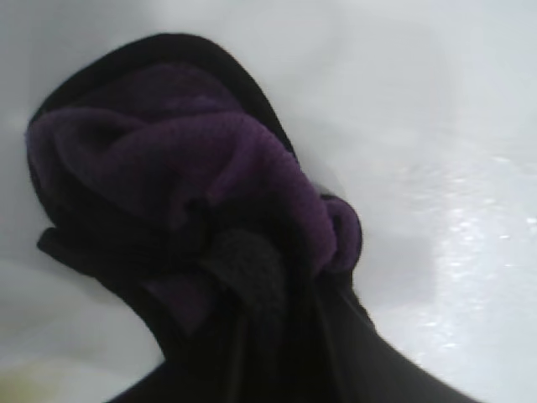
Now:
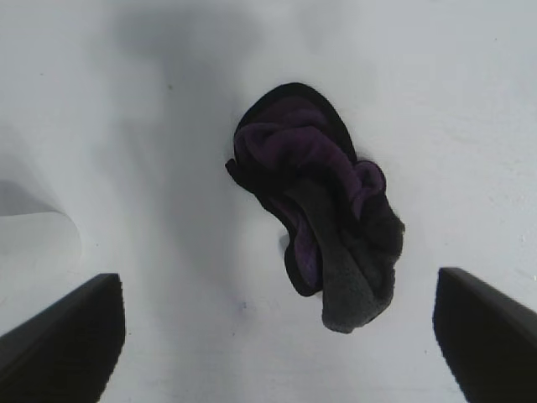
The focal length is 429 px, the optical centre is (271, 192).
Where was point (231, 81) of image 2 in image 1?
[128, 27]
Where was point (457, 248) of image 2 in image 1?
out of view
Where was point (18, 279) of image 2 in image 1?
out of view
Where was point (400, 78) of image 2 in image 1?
[476, 99]
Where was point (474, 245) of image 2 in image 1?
out of view
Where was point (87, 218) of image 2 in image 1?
out of view
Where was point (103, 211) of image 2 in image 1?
out of view
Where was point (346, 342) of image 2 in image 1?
out of view
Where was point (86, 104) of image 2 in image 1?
out of view
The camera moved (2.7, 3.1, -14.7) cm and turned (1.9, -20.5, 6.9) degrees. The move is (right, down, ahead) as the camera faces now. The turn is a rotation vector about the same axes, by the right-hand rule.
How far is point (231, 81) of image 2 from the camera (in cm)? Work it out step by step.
In image 1: (128, 27)
Lens distortion: small
Without the rotation = (128, 27) rotated by (-1.9, 20.5, -6.9) degrees = (270, 60)
Parallax in x = 270 − 231 = 39 px
Pixels from centre = 270 − 271 = -1 px
Depth = (focal length × move right − pixels from centre × move ahead) ÷ parallax = (429 × 2.7 − (-1) × (-14.7)) ÷ 39 = (1158.3 − 14.7) ÷ 39 = 1143.6 ÷ 39 = 29.3 cm
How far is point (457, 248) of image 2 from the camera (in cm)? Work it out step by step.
In image 1: out of view, so can't triangulate
Depth ≈ 25.0 cm
